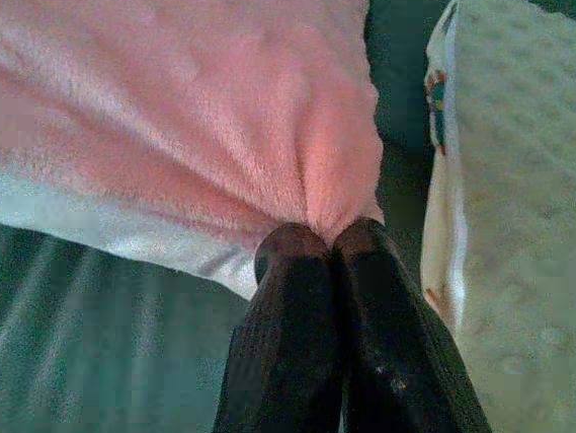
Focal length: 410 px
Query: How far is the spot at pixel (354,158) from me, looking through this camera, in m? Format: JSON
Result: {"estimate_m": 0.097}
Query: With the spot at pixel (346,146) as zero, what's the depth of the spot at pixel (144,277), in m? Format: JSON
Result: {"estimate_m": 0.067}
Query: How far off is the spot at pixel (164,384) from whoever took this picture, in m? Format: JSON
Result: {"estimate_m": 0.165}
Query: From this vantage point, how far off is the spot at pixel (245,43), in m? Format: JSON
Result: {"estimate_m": 0.113}
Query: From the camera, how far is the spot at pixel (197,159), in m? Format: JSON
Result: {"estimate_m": 0.101}
